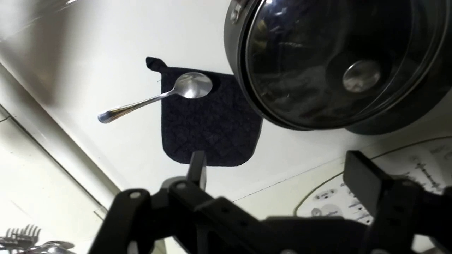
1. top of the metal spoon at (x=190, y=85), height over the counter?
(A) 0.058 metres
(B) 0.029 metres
B
